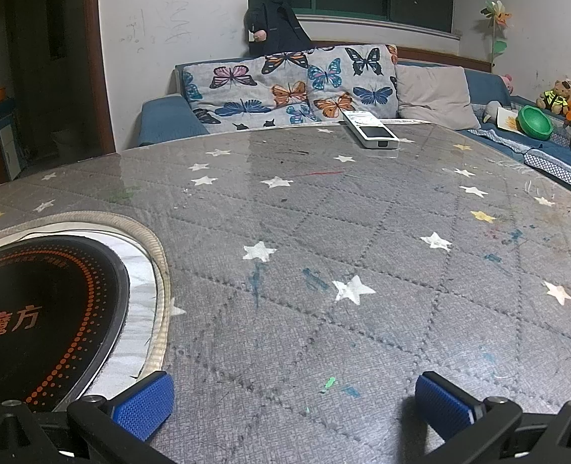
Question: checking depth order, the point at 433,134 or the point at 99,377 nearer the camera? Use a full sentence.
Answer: The point at 433,134 and the point at 99,377 differ in depth, and the closer of them is the point at 99,377.

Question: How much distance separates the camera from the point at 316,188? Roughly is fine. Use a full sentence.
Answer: In this image, the depth of the point at 316,188 is roughly 33 cm.

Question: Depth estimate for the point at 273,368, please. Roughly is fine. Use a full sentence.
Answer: From the viewpoint of this photo, the point at 273,368 is 16 cm away.

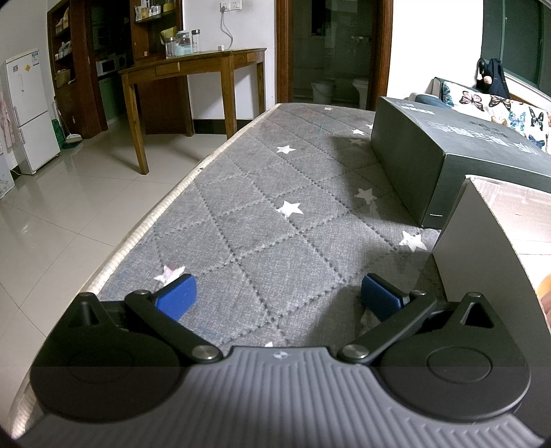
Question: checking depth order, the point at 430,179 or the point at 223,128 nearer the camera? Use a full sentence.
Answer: The point at 430,179 and the point at 223,128 differ in depth, and the closer of them is the point at 430,179.

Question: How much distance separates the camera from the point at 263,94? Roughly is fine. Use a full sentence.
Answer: In this image, the depth of the point at 263,94 is roughly 196 cm.

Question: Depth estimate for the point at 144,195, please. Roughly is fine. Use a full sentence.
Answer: From the viewpoint of this photo, the point at 144,195 is 149 cm away.

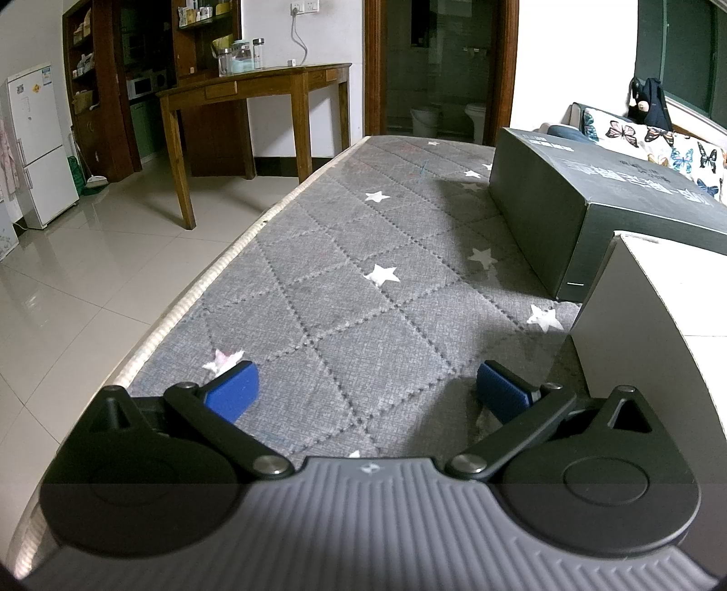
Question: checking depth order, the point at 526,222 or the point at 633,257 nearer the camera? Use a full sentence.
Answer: The point at 526,222 and the point at 633,257 differ in depth, and the closer of them is the point at 633,257.

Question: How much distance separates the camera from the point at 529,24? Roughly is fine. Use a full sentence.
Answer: In this image, the depth of the point at 529,24 is roughly 135 cm.

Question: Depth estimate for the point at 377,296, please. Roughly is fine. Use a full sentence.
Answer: From the viewpoint of this photo, the point at 377,296 is 21 cm away.

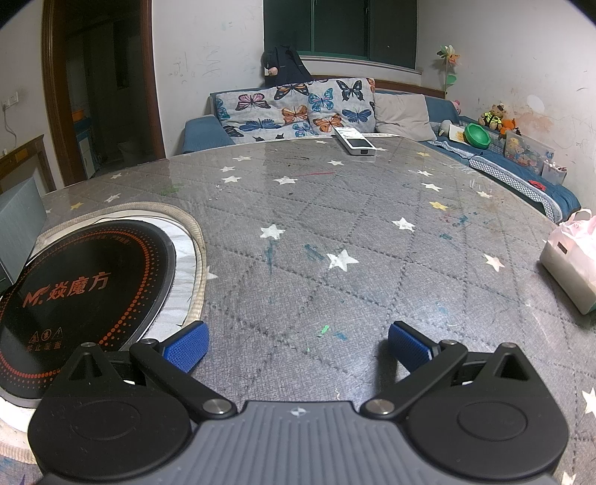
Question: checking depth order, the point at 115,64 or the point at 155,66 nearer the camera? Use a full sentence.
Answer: The point at 115,64 and the point at 155,66 differ in depth, and the closer of them is the point at 155,66.

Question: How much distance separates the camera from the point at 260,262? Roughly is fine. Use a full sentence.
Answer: In this image, the depth of the point at 260,262 is roughly 21 cm.

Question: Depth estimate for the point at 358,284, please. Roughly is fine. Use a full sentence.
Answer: From the viewpoint of this photo, the point at 358,284 is 19 cm away.

